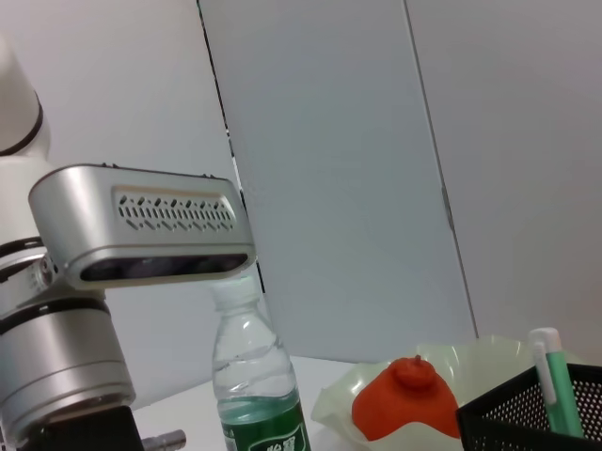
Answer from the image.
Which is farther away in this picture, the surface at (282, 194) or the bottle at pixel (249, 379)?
the surface at (282, 194)
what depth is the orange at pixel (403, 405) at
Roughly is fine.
roughly 46 centimeters
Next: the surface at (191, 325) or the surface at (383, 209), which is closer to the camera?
the surface at (383, 209)
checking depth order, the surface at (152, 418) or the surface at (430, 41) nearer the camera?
the surface at (430, 41)
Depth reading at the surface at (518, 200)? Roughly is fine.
roughly 56 centimeters
